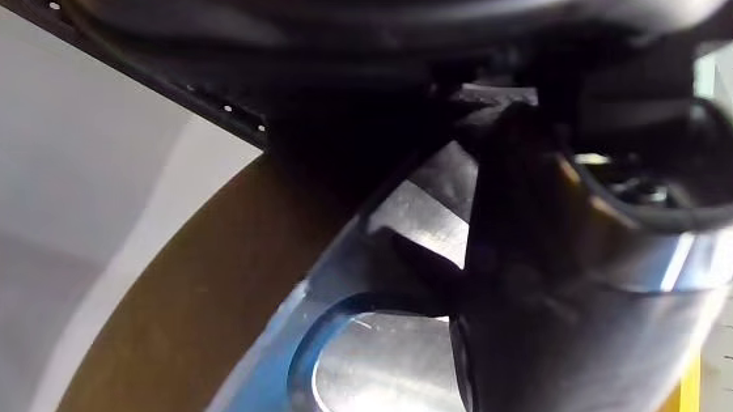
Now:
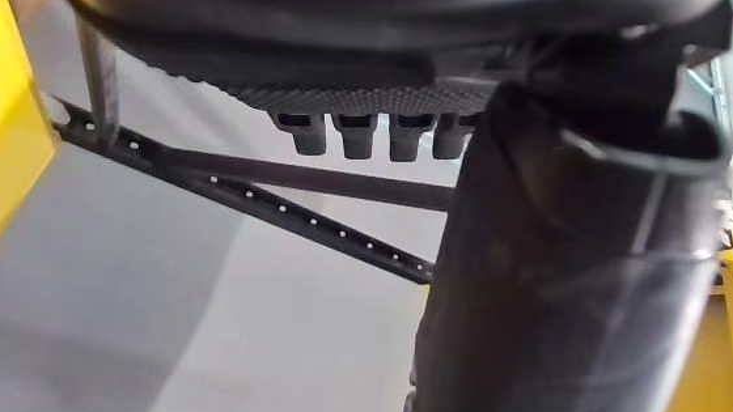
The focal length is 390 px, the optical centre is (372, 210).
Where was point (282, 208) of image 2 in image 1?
[227, 108]
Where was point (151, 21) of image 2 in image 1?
on the gripper
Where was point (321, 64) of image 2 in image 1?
on the gripper
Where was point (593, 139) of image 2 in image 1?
on the gripper
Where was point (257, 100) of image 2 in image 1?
on the gripper
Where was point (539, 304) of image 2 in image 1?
on the gripper
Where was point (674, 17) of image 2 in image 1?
on the gripper
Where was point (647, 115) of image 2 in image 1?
on the gripper
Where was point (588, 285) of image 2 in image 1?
on the gripper
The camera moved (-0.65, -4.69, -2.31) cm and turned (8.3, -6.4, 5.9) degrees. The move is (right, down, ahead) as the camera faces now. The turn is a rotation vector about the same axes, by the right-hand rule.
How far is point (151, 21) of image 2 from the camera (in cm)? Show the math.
Same point in image 1: it moves with the camera, so can't triangulate
Depth ≈ 4.9 cm
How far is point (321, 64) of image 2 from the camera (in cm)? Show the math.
Same point in image 1: it moves with the camera, so can't triangulate
Depth ≈ 5.3 cm
